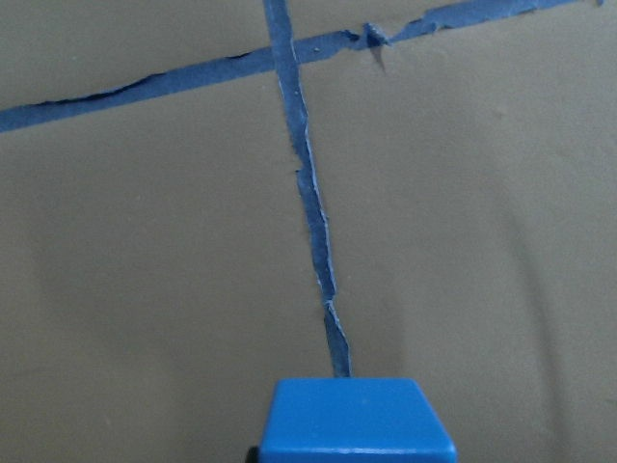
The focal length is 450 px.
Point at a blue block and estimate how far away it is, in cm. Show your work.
Location: (343, 420)
Edges: (268, 420), (439, 420)
Size in the image = 439 - 268 = 171 px
True size ≈ 4.6 cm
Depth = focal length × true size / size in the image = 450 × 4.6 / 171 = 12.1 cm
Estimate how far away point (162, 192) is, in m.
0.194
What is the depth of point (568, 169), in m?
0.177
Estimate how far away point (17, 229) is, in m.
0.202
